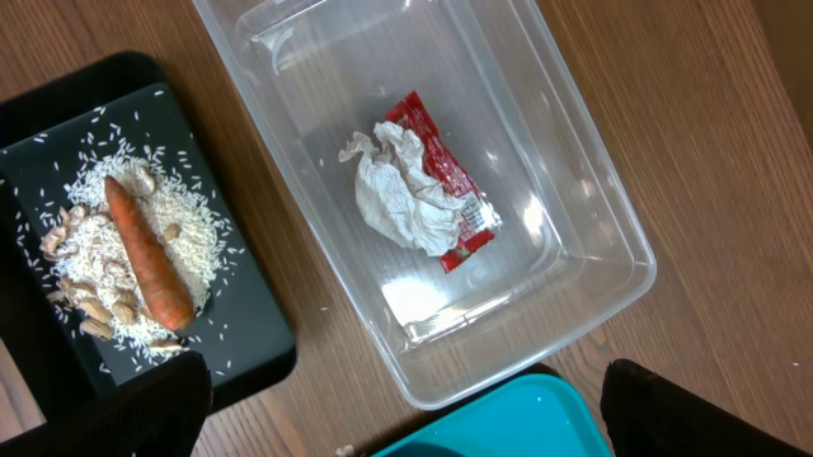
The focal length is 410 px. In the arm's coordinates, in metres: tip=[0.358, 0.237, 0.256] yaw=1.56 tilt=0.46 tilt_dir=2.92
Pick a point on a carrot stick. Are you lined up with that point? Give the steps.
Carrot stick: pixel (165, 292)
Where the gripper would land: (374, 265)
Error right in the picture ≈ -0.161 m
Error up in the picture ≈ -0.020 m
Picture right, in the arm's axes = (cos(yaw), sin(yaw)) = (cos(1.56), sin(1.56)) = (0.011, 1.000)
Picture up, in the arm's axes = (-sin(yaw), cos(yaw)) = (-1.000, 0.011)
Move = error right * picture right + error up * picture up = -0.161 * (0.011, 1.000) + (-0.020) * (-1.000, 0.011) = (0.018, -0.161) m
New position = tip + move = (0.358, 0.237) + (0.018, -0.161) = (0.376, 0.076) m
Length of the move = sqrt(0.018^2 + (-0.161)^2) = 0.162 m
Lined up (within 0.02 m)? 0.162 >= 0.02, so no
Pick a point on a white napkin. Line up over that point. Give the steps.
White napkin: pixel (404, 203)
Where the gripper would land: (374, 265)
Error right in the picture ≈ 0.018 m
Error up in the picture ≈ 0.050 m
Picture right, in the arm's axes = (cos(yaw), sin(yaw)) = (cos(1.56), sin(1.56)) = (0.011, 1.000)
Picture up, in the arm's axes = (-sin(yaw), cos(yaw)) = (-1.000, 0.011)
Move = error right * picture right + error up * picture up = 0.018 * (0.011, 1.000) + 0.050 * (-1.000, 0.011) = (-0.050, 0.019) m
New position = tip + move = (0.358, 0.237) + (-0.050, 0.019) = (0.308, 0.256) m
Length of the move = sqrt((-0.050)^2 + 0.019^2) = 0.053 m
Lined up before moving (within 0.02 m)? 0.053 >= 0.02, so no
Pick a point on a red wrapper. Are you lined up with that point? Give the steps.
Red wrapper: pixel (408, 114)
Where the gripper would land: (374, 265)
Error right in the picture ≈ 0.022 m
Error up in the picture ≈ 0.115 m
Picture right, in the arm's axes = (cos(yaw), sin(yaw)) = (cos(1.56), sin(1.56)) = (0.011, 1.000)
Picture up, in the arm's axes = (-sin(yaw), cos(yaw)) = (-1.000, 0.011)
Move = error right * picture right + error up * picture up = 0.022 * (0.011, 1.000) + 0.115 * (-1.000, 0.011) = (-0.115, 0.023) m
New position = tip + move = (0.358, 0.237) + (-0.115, 0.023) = (0.243, 0.260) m
Length of the move = sqrt((-0.115)^2 + 0.023^2) = 0.117 m
Lined up (within 0.02 m)? 0.117 >= 0.02, so no
